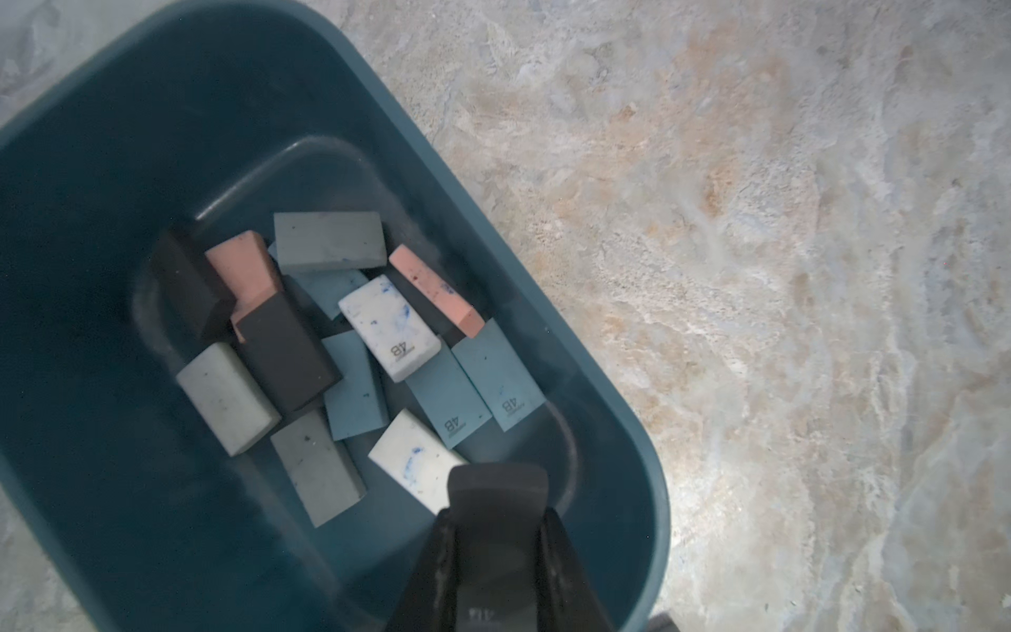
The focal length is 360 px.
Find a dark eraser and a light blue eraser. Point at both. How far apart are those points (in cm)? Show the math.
Dark eraser: pixel (198, 295), depth ≈ 15.5 cm
Light blue eraser: pixel (496, 372), depth ≈ 16.3 cm
Gap across the image ≈ 13.4 cm
Depth gap = 16.3 - 15.5 = 0.8 cm
Distance = √(gap across the image² + depth gap²) = √(13.4² + 0.8²) = 13.4 cm
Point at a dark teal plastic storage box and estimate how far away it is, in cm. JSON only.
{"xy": [229, 117], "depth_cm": 15.1}
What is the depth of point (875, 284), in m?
0.18
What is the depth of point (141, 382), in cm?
15.6
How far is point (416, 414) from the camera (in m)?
0.17
